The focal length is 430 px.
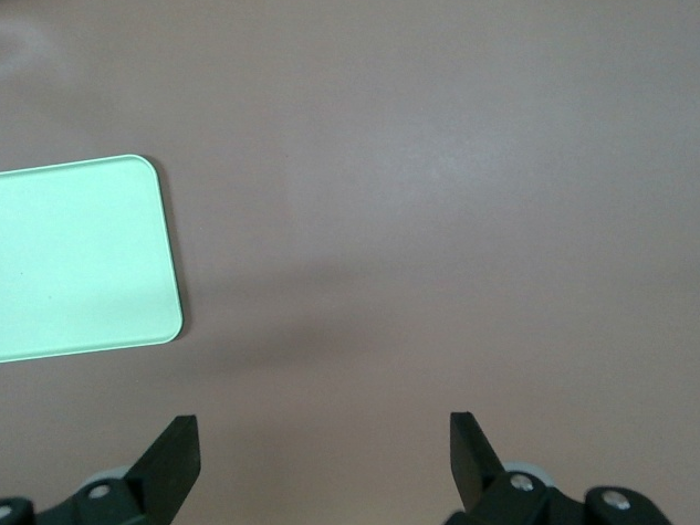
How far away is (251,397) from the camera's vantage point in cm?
62.0

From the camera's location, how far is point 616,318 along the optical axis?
58.0cm

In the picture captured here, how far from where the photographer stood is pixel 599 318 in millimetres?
581

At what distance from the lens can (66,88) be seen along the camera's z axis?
0.58 metres

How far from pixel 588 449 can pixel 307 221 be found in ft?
1.69

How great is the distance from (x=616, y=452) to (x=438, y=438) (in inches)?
10.04

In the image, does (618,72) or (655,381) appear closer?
(618,72)

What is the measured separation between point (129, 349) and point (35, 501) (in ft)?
0.96

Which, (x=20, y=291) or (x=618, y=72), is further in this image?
(x=20, y=291)

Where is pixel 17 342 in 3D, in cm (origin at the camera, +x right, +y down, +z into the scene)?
(-48.8, 11.7, 62.4)

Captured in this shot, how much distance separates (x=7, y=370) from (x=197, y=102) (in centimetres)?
48.9

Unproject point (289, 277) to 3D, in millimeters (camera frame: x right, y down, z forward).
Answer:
(-84, 22, 596)

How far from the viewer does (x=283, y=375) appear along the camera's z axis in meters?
0.61

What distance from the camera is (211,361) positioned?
0.62 metres

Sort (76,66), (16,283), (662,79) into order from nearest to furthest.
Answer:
(662,79)
(76,66)
(16,283)

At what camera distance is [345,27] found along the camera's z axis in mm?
550

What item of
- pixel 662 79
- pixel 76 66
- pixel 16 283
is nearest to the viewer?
pixel 662 79

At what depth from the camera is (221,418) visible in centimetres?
62.6

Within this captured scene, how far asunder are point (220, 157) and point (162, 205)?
0.346ft

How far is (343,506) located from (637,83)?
0.71 metres

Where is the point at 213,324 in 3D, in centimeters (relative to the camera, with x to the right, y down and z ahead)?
(-19.4, 8.8, 60.9)

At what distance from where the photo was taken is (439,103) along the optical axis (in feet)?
1.82

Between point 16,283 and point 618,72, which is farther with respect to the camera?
point 16,283
